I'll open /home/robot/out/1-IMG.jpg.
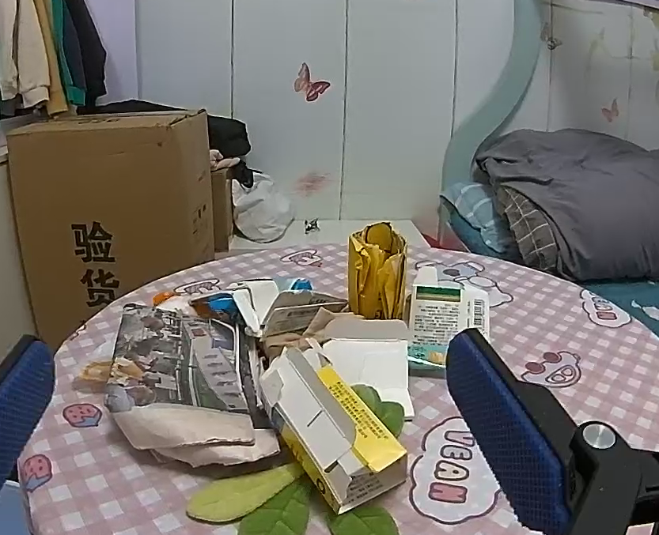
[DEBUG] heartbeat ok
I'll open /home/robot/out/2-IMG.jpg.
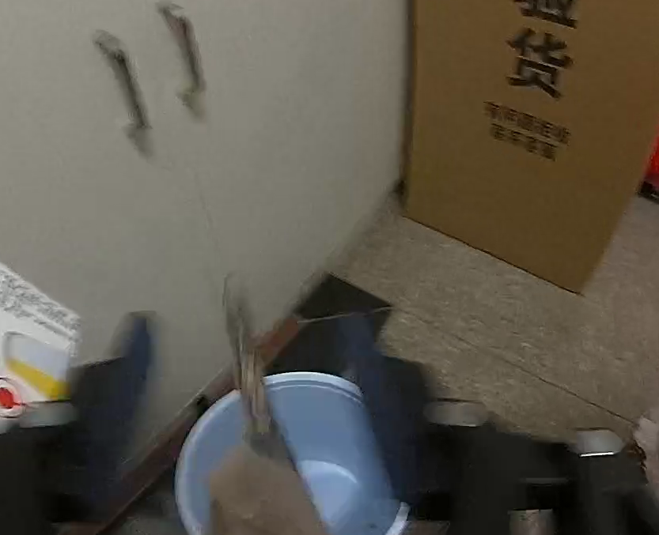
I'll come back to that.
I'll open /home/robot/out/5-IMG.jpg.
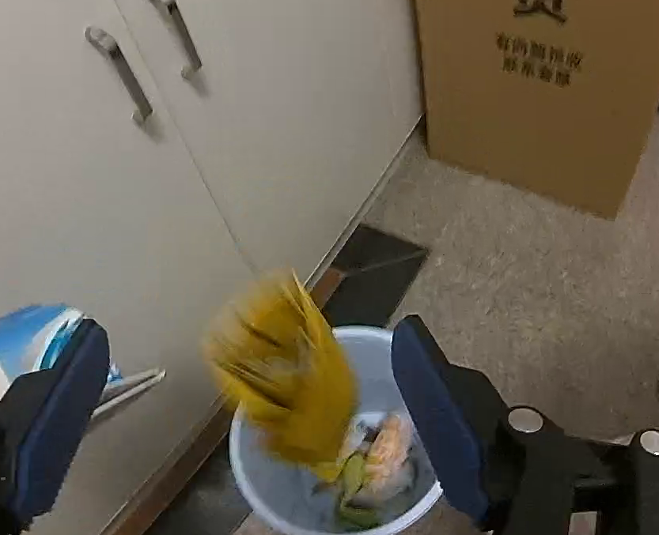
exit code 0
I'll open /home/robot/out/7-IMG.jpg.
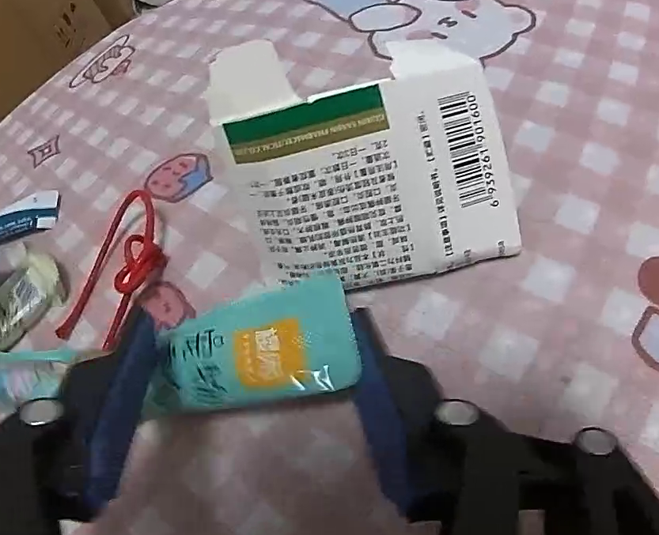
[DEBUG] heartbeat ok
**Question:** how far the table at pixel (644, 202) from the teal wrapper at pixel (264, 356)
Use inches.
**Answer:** Around 4.8 inches.

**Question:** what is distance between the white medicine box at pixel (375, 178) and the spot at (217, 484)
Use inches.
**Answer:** Around 3.6 inches.

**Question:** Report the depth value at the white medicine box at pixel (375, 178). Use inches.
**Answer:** Around 4.7 inches.

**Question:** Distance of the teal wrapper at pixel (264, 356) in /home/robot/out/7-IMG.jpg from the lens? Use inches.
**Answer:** Around 4.7 inches.

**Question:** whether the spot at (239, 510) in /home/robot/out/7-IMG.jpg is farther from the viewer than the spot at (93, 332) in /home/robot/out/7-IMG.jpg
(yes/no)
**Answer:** No.

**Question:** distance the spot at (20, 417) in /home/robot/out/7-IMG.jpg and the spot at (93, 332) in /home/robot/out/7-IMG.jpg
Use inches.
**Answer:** Around 3.7 inches.

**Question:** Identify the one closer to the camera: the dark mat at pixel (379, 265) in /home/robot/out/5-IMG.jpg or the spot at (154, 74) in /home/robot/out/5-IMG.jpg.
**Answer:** The spot at (154, 74) in /home/robot/out/5-IMG.jpg.

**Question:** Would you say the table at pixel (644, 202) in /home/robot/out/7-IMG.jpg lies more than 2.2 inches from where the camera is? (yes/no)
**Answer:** Yes.

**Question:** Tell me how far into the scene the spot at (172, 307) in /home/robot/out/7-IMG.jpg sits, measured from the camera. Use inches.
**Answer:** Around 6.1 inches.

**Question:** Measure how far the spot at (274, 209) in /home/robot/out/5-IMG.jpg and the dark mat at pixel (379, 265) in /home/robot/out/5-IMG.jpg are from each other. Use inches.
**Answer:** Around 12.5 inches.

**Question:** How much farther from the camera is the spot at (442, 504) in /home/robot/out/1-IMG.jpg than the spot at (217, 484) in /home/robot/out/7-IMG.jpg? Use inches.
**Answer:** 5.5 inches.

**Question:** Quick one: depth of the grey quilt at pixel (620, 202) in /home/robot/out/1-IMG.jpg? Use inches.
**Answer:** Around 44.3 inches.

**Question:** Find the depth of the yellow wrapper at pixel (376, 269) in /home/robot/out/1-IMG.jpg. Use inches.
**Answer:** Around 16.1 inches.

